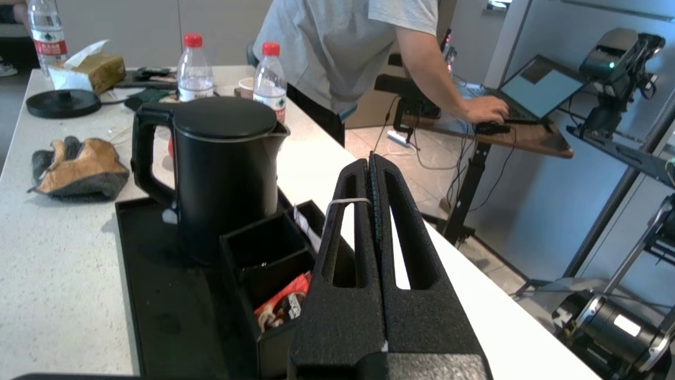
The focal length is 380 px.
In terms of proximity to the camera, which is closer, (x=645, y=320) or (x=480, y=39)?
(x=645, y=320)

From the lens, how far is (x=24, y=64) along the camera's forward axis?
11.292ft

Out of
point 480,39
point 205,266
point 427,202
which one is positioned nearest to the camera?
point 205,266

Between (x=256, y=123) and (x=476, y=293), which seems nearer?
(x=256, y=123)

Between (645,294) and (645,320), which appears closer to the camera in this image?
(645,320)

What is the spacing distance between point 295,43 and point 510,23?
1080 millimetres

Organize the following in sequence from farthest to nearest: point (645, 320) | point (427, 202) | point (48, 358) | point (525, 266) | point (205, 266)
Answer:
point (427, 202), point (525, 266), point (645, 320), point (205, 266), point (48, 358)

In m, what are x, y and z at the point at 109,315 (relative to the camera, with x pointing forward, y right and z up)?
(0.418, -0.256, -0.141)

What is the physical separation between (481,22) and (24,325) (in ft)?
11.167

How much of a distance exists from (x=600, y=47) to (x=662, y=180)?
0.389m

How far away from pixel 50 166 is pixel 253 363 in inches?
17.86

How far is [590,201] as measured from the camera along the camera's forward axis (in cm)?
137.4

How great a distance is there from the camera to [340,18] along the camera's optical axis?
999mm

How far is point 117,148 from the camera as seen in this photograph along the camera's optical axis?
71.8 centimetres

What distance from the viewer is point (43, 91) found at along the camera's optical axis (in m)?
0.889

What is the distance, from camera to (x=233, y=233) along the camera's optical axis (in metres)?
0.454

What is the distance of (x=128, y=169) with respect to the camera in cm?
66.5

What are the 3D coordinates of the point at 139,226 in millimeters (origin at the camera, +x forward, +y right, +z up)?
(539, -287, -53)

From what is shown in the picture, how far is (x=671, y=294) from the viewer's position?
101.5 cm

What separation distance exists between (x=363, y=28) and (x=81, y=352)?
0.942 m

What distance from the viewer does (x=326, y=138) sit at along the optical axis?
858mm

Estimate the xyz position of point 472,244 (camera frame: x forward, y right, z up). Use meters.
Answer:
(1.860, 0.671, -0.272)

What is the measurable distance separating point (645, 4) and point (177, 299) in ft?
5.118
